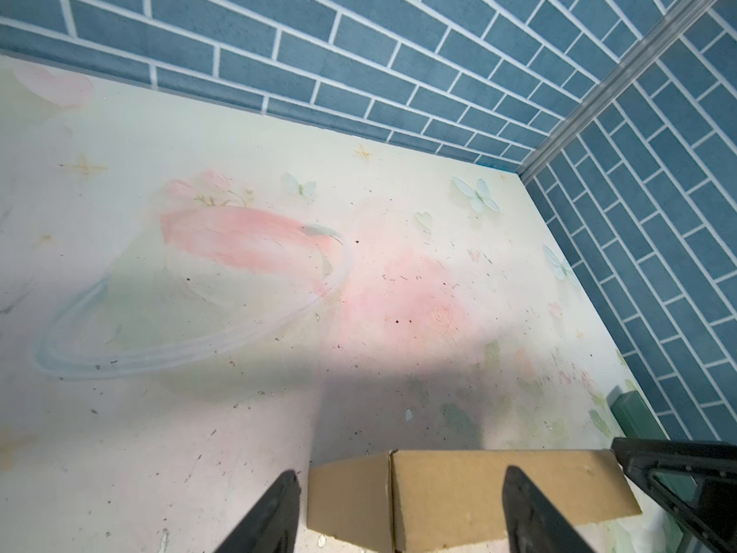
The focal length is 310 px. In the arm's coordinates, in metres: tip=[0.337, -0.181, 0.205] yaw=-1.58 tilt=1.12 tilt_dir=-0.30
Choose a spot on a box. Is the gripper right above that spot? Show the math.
Box: pixel (412, 502)
Where the gripper would land: (262, 505)
Gap right in the picture: about 0.040 m
Gap up in the picture: about -0.003 m
Picture right, in the arm's axes = (cos(yaw), sin(yaw)) = (cos(-1.58), sin(-1.58)) = (-0.009, -1.000)
Picture up, in the arm's axes = (-sin(yaw), cos(yaw)) = (1.000, -0.009)
Move = gap right * picture right + gap up * picture up = 0.040 * (-0.009, -1.000) + (-0.003) * (1.000, -0.009) = (-0.003, -0.040) m
New position = tip + move = (0.337, -0.181) + (-0.003, -0.040) = (0.334, -0.221) m
Length of the move = sqrt((-0.003)^2 + (-0.040)^2) = 0.040 m
Lined up (within 0.02 m)? 0.040 >= 0.02, so no
